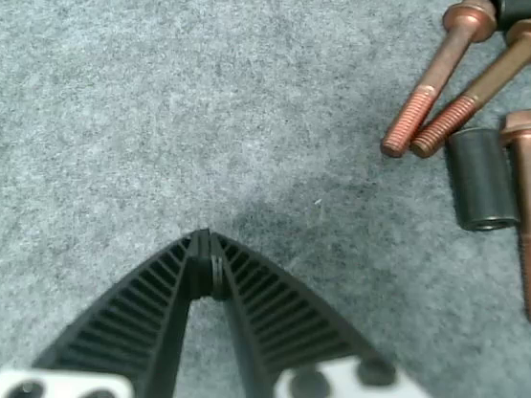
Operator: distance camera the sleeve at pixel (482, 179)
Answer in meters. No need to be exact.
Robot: Roughly 0.15 meters from the viewpoint.
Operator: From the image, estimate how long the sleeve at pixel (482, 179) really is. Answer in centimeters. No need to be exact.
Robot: 4 centimeters or so.
